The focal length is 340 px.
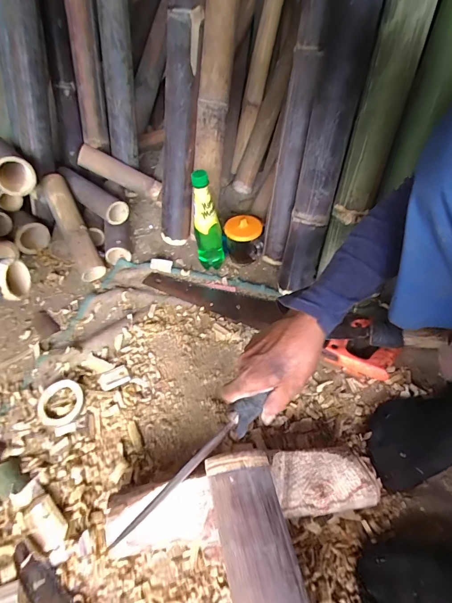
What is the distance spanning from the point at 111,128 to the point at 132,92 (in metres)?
0.102

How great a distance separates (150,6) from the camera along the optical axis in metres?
0.988

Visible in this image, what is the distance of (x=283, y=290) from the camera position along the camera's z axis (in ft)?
2.189

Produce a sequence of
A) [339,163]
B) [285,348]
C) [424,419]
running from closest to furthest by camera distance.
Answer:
1. [285,348]
2. [424,419]
3. [339,163]

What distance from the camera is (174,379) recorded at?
0.577 metres

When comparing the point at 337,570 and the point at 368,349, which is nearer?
the point at 337,570

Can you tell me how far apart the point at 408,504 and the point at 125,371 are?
460 mm

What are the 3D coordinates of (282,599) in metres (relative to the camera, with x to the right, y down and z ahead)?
(0.052, 0.275, 0.310)

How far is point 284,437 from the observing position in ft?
1.635

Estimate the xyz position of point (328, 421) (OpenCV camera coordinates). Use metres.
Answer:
(0.159, 0.185, 0.519)

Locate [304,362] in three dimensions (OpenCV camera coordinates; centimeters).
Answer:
(8.8, 6.8, 37.4)

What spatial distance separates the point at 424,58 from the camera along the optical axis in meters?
0.481

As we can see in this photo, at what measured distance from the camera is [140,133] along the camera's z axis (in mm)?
1018

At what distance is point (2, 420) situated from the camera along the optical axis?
1.747 ft

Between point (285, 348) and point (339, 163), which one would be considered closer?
point (285, 348)

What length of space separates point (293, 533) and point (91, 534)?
0.258 meters

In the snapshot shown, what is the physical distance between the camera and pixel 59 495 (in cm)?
46.3

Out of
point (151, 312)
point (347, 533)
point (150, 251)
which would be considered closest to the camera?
point (347, 533)

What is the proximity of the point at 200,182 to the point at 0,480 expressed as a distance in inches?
21.54

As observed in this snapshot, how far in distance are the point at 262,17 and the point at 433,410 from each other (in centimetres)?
92.8

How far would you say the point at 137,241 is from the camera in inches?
32.13

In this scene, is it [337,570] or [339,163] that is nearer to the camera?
[337,570]

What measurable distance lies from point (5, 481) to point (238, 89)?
3.153 feet
